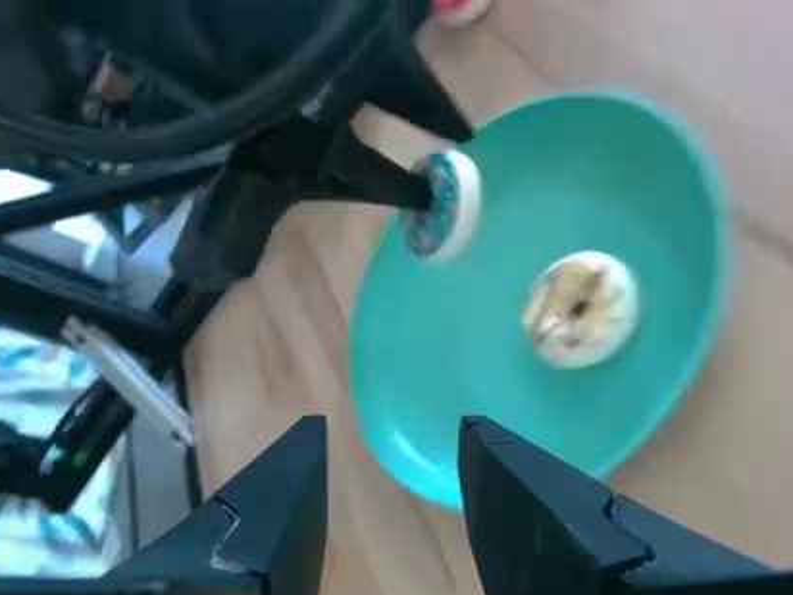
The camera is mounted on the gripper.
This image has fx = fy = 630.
How wide should I open the fingers to get around the small cream donut located at x=582, y=309? (Unit: m)
0.047 meters
How far back from the lens is the small cream donut located at x=582, y=309? (Unit: m)
0.251 meters
